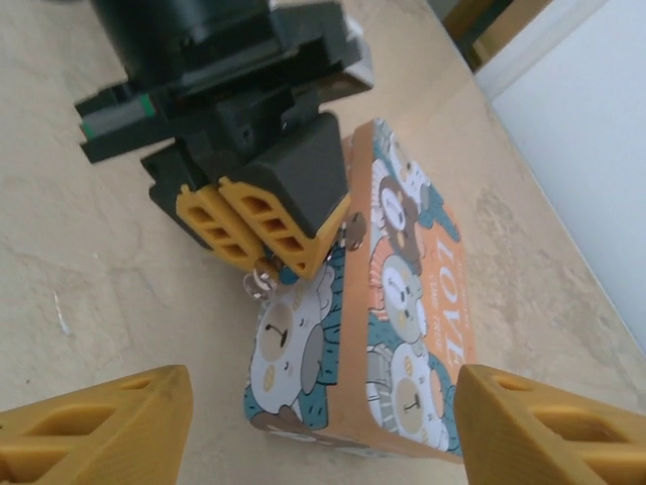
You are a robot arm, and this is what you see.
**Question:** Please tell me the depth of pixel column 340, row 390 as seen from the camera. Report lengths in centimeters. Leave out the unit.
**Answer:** 16.2

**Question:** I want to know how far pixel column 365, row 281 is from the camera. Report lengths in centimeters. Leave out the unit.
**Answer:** 17.9

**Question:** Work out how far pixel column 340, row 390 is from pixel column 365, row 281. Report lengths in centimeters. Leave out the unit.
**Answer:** 4.8

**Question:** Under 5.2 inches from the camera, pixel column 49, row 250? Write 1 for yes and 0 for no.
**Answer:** 0

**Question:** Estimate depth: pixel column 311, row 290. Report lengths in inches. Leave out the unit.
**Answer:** 7.8

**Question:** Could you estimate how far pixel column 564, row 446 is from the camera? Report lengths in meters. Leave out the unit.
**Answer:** 0.060

